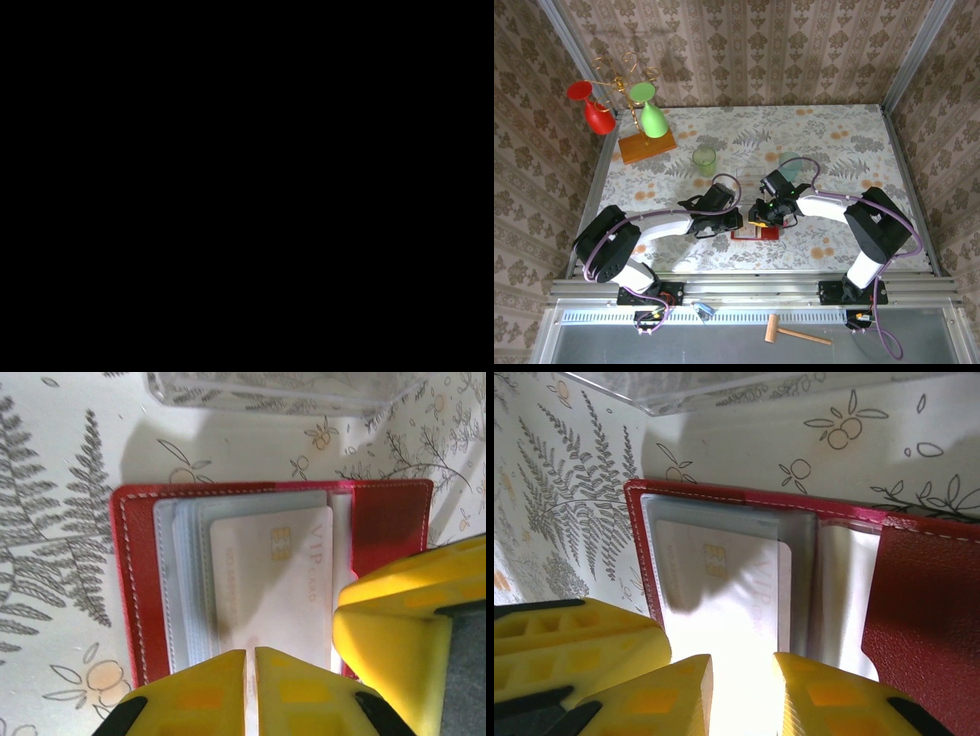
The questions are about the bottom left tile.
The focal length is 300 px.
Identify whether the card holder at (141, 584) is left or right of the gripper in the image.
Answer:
left
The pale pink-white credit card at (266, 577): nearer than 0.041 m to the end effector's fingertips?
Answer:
yep
